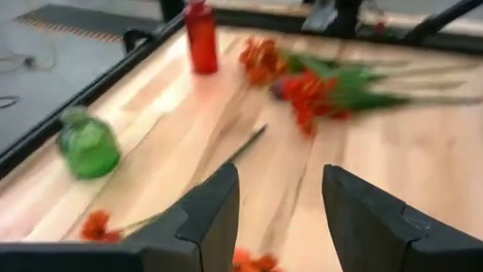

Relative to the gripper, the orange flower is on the left.
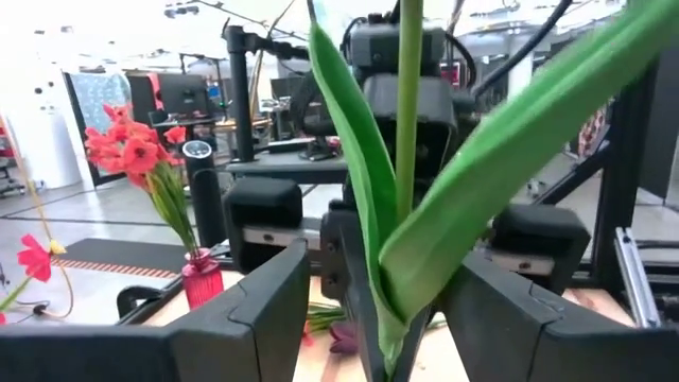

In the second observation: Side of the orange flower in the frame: left.
